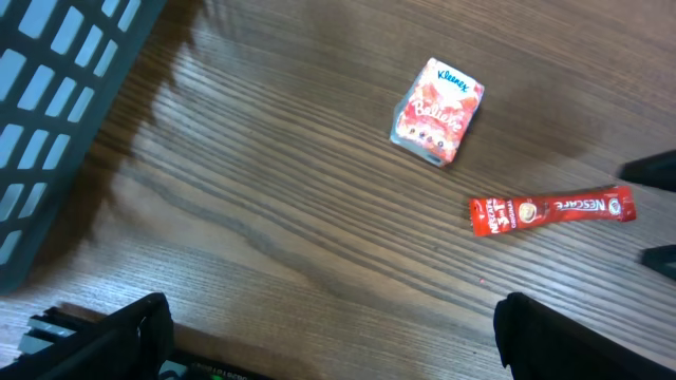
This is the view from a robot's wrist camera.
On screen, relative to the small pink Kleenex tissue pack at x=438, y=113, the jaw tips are lower.
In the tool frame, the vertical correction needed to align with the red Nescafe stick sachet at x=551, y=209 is 7.3 cm down.
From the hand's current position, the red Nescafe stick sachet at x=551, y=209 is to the right.
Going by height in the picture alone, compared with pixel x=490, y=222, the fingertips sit lower.
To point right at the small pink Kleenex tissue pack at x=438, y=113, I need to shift 8.1 cm to the right and 0.6 cm up.
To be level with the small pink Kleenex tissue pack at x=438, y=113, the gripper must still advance 20.7 cm.
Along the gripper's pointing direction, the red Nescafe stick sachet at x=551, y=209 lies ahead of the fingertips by 19.1 cm.
